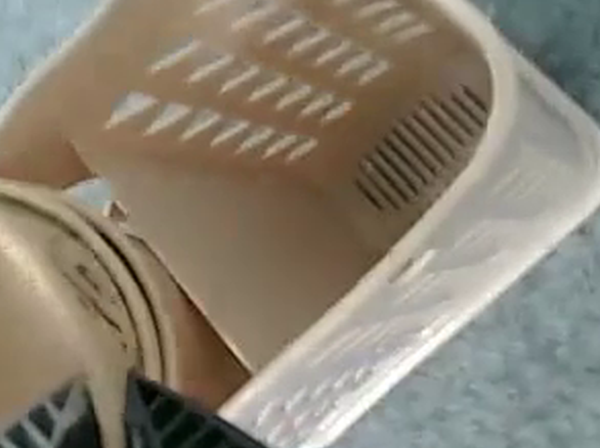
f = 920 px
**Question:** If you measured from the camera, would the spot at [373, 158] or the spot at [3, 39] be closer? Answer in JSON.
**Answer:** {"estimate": "spot at [373, 158]"}

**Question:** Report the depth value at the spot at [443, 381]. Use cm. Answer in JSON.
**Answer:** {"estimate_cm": 30.0}

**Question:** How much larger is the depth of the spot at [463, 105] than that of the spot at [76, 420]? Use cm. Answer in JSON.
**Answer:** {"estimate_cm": 19.1}

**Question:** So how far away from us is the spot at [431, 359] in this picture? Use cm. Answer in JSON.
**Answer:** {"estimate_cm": 30.1}

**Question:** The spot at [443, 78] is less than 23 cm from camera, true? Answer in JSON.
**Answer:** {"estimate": false}

